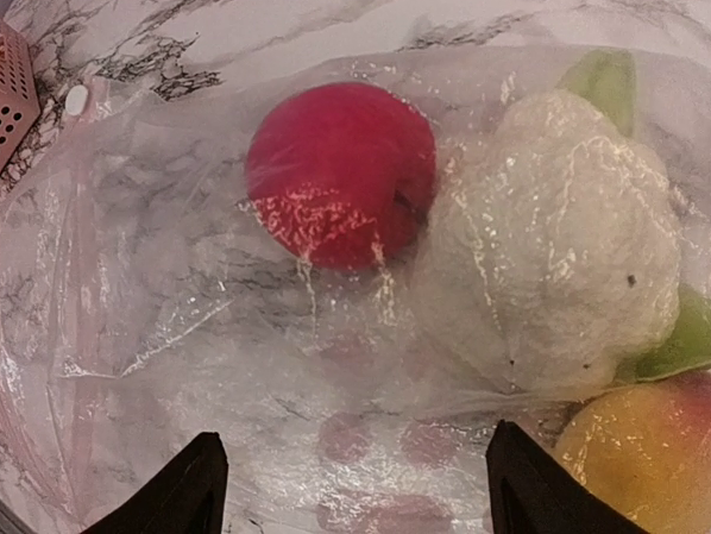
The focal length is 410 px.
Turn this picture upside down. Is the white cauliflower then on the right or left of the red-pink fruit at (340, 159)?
left

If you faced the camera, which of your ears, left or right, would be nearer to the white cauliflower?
left

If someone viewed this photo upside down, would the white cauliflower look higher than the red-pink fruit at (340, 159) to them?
yes

